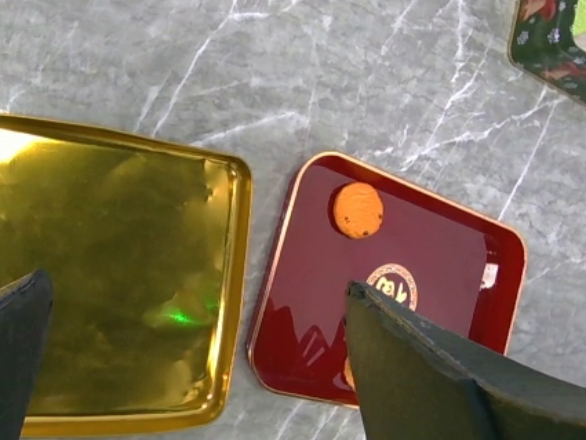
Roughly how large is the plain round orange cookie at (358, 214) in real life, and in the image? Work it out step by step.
Real size ≈ 3.9 cm
Edges: (358, 184), (358, 237)
Size in the image = 237 − 184 = 53 px
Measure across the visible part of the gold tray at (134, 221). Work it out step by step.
Real size ≈ 18.1 cm
Edges: (66, 435), (110, 131)
Size in the image = √((110 − 66)² + (435 − 131)²) = 307 px
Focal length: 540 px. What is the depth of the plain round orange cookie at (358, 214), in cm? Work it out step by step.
Depth = focal length × real size / size in the image = 540 × 3.9 / 53 = 39.7 cm
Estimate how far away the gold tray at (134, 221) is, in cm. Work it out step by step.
Depth = focal length × real size / size in the image = 540 × 18.1 / 307 = 31.8 cm
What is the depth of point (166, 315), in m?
0.34
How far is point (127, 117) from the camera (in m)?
0.33
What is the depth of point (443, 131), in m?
0.43
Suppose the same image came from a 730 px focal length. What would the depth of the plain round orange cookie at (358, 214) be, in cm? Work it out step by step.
Depth = focal length × real size / size in the image = 730 × 3.9 / 53 = 53.7 cm
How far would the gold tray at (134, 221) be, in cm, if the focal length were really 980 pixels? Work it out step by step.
Depth = focal length × real size / size in the image = 980 × 18.1 / 307 = 57.8 cm
